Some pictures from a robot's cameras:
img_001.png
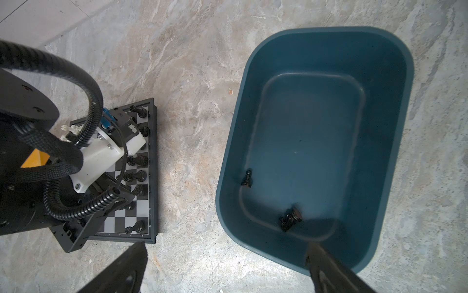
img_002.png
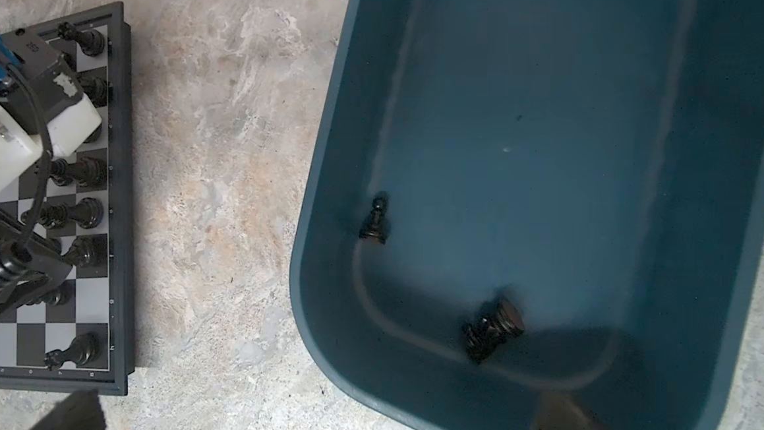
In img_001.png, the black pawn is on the left.
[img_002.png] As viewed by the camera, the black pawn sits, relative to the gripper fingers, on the left.
